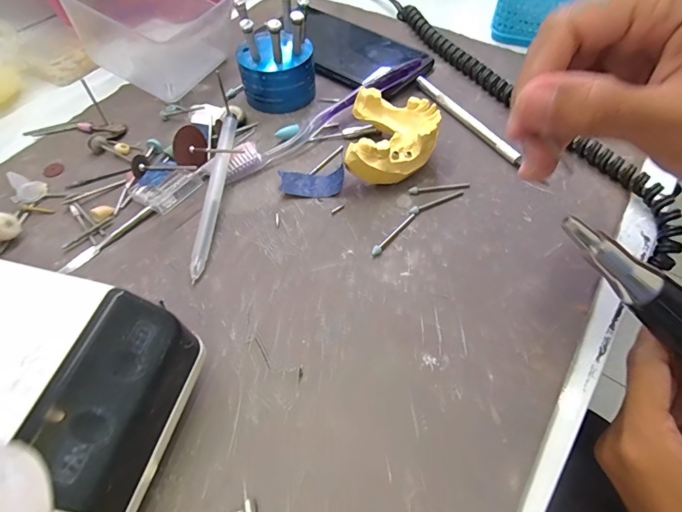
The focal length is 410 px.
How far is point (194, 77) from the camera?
0.34m

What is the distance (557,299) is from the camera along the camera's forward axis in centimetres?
23.0

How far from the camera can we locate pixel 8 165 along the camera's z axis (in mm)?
304

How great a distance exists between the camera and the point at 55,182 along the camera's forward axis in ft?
0.96

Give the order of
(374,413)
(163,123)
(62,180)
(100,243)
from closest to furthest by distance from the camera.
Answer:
(374,413)
(100,243)
(62,180)
(163,123)

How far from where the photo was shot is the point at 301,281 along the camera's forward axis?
9.47 inches

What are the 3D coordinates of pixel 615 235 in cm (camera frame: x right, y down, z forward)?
(17.3, -1.3, 26.1)

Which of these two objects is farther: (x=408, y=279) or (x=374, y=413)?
(x=408, y=279)

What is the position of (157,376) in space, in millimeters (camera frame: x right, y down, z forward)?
(-71, 46, 160)

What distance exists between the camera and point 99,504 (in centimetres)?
14.1

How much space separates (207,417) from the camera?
0.651ft

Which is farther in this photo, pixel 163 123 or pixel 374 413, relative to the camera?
pixel 163 123

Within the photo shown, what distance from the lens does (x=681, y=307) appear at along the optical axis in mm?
184

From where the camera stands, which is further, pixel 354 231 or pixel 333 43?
pixel 333 43

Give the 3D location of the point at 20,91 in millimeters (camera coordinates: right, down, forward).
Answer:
(-280, -143, 362)

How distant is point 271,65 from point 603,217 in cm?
25.3

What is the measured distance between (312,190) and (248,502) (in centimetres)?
18.3

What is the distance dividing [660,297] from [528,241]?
0.08 m

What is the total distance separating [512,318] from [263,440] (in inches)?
5.62

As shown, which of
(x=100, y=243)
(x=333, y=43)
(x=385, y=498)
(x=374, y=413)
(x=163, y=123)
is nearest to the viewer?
(x=385, y=498)

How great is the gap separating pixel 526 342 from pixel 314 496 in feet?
0.42

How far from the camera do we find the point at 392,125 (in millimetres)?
292

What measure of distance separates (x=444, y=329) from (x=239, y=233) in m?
0.14
